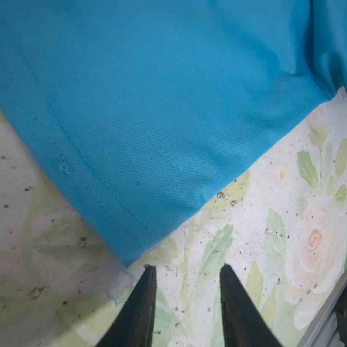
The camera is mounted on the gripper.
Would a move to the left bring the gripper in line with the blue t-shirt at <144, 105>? Yes
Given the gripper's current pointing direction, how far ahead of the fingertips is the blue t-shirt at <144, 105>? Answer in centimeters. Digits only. 5.4
